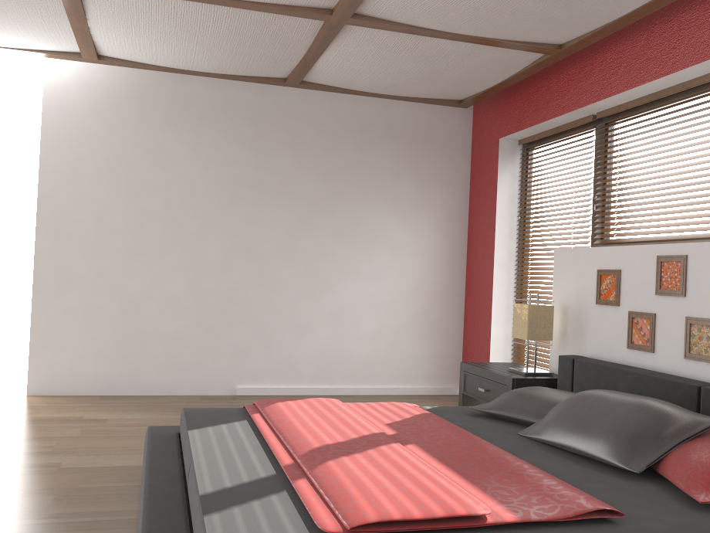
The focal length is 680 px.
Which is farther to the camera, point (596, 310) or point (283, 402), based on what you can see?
point (596, 310)

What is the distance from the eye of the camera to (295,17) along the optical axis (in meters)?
3.78

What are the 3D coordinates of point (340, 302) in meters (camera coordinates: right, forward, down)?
(-0.12, 5.55, 0.29)

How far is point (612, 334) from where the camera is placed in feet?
12.5

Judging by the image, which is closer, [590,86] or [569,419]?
[569,419]

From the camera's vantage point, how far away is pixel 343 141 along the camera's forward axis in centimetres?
556

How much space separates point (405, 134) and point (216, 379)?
251 centimetres

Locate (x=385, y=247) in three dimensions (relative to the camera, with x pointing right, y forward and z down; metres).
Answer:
(0.25, 5.66, -0.16)

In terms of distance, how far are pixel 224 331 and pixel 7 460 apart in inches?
84.6

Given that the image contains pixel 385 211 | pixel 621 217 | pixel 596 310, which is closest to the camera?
pixel 596 310

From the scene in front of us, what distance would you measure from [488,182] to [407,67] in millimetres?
1478

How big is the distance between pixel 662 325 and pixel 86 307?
152 inches

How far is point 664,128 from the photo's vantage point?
3965 mm

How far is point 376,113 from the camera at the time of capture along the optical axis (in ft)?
18.5

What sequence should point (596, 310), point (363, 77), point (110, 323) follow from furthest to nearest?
point (110, 323) → point (363, 77) → point (596, 310)

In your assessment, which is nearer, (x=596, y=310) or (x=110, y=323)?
(x=596, y=310)

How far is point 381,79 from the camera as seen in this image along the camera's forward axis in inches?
185

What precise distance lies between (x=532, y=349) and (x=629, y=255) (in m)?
1.56

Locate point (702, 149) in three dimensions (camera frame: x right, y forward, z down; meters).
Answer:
(1.82, 3.59, -0.61)

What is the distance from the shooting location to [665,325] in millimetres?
3406

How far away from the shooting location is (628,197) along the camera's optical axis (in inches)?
167

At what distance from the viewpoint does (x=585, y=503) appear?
6.36 ft

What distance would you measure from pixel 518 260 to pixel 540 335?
1325 millimetres
